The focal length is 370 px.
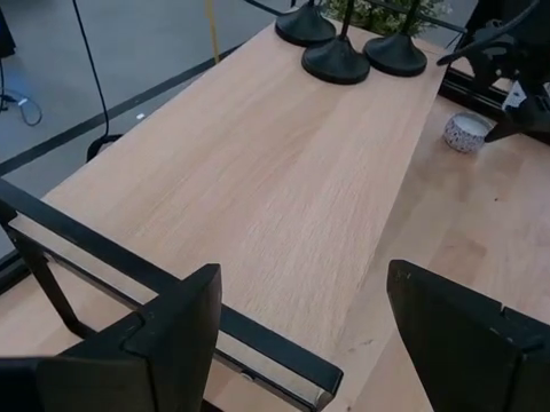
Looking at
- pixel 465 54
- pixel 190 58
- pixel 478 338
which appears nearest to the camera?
pixel 478 338

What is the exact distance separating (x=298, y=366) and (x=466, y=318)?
0.303ft

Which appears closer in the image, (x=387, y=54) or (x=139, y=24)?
(x=387, y=54)

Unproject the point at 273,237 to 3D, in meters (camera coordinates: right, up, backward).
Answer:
(-0.001, -0.019, -0.228)

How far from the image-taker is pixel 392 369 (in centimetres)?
33.3

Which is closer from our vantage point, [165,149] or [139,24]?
[165,149]

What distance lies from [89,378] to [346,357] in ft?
1.067

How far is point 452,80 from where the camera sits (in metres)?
0.662

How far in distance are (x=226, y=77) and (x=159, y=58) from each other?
6.984 ft

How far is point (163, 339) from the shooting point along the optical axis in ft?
0.209

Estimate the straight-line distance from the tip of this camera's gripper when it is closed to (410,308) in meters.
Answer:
0.031

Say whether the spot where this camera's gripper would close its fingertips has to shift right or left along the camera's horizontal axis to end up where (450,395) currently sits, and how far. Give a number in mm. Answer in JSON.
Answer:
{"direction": "right", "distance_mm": 29}

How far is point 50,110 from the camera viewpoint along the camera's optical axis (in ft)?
5.840

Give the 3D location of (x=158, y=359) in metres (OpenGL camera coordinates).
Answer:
(-0.020, -0.026, -0.061)

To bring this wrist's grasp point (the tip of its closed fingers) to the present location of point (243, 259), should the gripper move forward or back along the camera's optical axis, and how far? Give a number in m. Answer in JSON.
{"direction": "forward", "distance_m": 0.105}

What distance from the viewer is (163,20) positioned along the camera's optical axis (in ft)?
8.314

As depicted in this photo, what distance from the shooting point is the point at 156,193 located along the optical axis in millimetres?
237

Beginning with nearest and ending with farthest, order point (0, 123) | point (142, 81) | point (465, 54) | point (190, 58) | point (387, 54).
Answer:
point (387, 54) → point (465, 54) → point (0, 123) → point (142, 81) → point (190, 58)

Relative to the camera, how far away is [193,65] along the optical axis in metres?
2.219

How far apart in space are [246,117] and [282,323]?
0.573ft

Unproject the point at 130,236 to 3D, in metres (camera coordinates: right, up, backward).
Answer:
(-0.084, -0.018, -0.213)

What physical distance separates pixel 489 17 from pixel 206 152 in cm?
88.2

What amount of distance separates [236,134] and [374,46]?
20.5 centimetres

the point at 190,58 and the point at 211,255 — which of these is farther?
the point at 190,58

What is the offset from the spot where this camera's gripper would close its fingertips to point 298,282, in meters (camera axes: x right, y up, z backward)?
(0.005, -0.023, -0.101)

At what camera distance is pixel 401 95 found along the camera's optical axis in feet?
1.174

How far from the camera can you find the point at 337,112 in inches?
12.74
